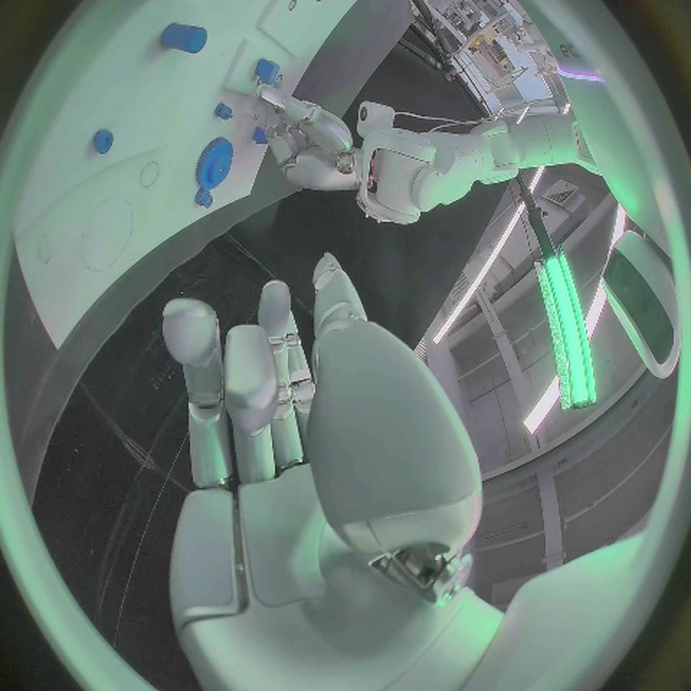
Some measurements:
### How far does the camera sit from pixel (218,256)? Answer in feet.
That's 2.4ft.

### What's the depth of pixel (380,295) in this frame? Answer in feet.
That's 4.1ft.

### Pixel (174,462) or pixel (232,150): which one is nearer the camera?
Looks like pixel (232,150).

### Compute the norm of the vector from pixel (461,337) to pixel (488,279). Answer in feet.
Approximately 3.2ft.

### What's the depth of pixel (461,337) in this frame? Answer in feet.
Looks like 9.0ft.

